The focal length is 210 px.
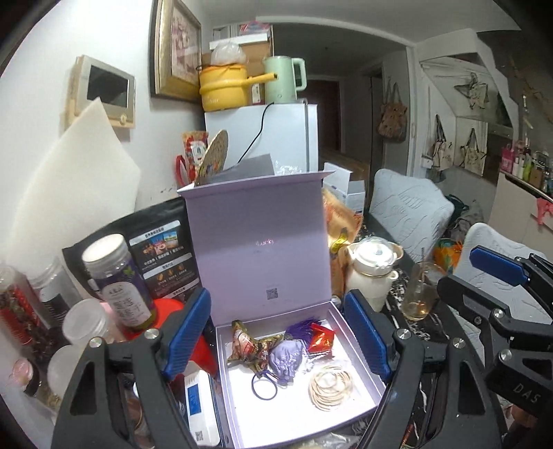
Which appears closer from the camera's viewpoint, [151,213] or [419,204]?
[151,213]

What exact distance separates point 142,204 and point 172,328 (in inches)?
21.77

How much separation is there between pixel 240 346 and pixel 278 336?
0.067 m

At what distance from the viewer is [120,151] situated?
359 millimetres

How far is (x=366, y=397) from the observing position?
0.243 metres

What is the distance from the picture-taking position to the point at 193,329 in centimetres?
8.8

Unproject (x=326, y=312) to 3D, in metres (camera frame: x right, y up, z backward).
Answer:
(0.099, -0.155, -0.389)

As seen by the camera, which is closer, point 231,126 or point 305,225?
point 305,225

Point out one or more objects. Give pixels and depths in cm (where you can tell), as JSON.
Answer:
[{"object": "purple hair tie", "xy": [265, 386]}, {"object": "patterned sachet", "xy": [250, 347], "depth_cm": 30.1}, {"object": "black snack bag", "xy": [156, 248], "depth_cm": 28.3}, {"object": "red packet", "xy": [321, 341], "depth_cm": 32.8}, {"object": "purple tassel", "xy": [300, 328], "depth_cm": 37.4}, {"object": "red container", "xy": [166, 314]}]

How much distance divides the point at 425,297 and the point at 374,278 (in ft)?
0.431

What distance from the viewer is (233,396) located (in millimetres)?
265

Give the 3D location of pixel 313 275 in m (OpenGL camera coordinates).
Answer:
(0.067, -0.072, -0.364)

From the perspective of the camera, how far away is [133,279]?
195 millimetres

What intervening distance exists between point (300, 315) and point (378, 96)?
3.053 meters

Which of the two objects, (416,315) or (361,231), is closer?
(416,315)

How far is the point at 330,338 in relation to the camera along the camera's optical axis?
33.5 centimetres

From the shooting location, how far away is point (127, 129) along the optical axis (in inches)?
15.88

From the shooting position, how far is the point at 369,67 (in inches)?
75.75
